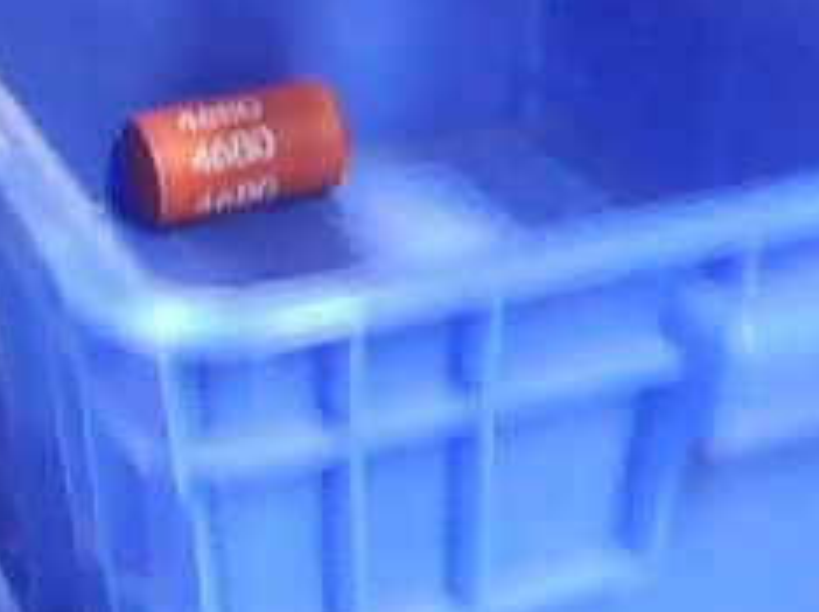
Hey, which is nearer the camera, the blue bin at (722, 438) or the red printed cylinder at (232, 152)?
blue bin

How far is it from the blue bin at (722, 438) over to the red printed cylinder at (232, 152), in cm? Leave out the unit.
37.2

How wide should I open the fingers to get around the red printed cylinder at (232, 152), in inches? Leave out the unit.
1.7

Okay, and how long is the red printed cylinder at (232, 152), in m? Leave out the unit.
0.093

